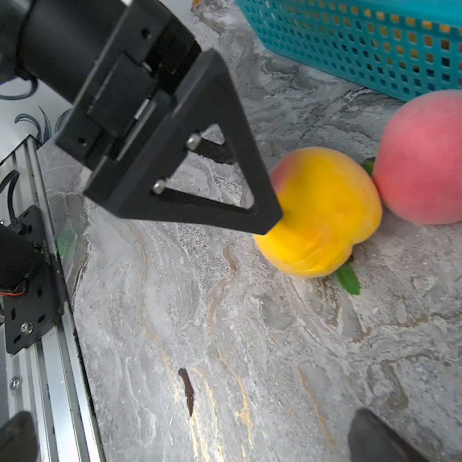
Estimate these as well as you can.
Q1. After a horizontal flip of the picture, which one should I tell a viewer is the leftmost, the peach near x=455, y=153 or the green leaf near x=347, y=278?
A1. the peach

Q2. Counting everything to the gripper's left as seen by the camera, is the peach near x=455, y=153 one of the things counted?
A2. no

Q3. If the teal basket near x=404, y=43 gets towed away from the middle of the image, which side goes first, left or right?
A3. right

Q4. Reading the picture upward from its lower edge, which comes last, the green leaf near x=347, y=278 or the peach near x=455, y=153?
A4. the peach

